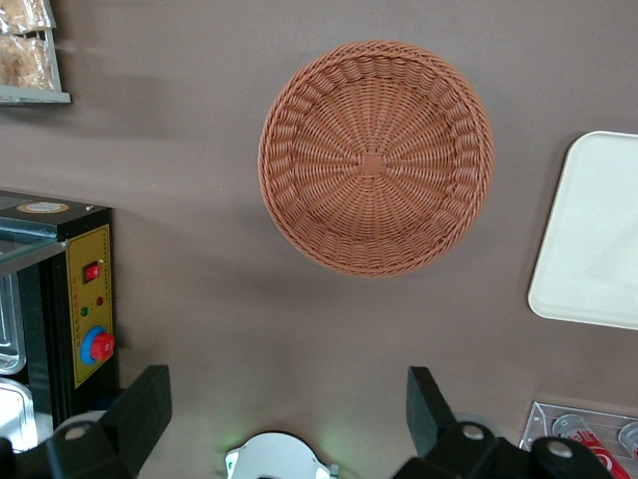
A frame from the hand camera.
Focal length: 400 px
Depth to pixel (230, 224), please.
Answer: 60.9 cm.
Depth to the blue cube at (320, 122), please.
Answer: There isn't a blue cube in this view.
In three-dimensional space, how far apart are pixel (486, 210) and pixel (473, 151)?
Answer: 10.2 cm.
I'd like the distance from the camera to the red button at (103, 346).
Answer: 63.3 cm.
